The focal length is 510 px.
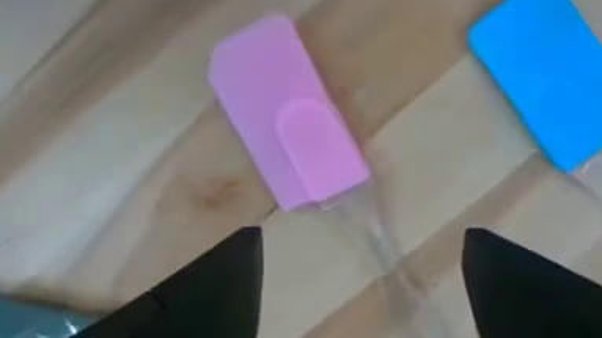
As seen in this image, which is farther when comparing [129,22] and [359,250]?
[359,250]

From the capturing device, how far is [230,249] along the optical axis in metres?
0.094

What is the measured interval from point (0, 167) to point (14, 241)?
0.027m

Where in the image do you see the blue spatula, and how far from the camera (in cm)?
(550, 73), 15.4 cm

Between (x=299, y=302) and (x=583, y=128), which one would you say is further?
(x=299, y=302)

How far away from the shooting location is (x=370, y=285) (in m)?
0.188

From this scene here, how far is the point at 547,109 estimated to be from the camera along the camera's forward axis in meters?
0.158

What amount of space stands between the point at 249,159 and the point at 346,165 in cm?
3.2

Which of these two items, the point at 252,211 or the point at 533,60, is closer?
the point at 533,60

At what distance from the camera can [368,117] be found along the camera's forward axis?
162 mm

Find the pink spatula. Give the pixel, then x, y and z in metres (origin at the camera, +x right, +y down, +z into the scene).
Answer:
(286, 113), at (-0.004, -0.017, 0.158)

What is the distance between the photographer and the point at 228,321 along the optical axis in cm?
8.1

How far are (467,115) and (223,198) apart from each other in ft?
0.278

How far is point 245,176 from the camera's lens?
0.553 ft

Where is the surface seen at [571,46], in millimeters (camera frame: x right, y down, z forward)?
(83, -37, 151)

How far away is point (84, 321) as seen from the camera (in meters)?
0.186

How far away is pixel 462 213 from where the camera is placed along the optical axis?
6.98 inches

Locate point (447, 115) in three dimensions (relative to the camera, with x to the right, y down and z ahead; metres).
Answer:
(0.047, -0.017, 0.163)

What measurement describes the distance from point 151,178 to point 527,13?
0.418 feet
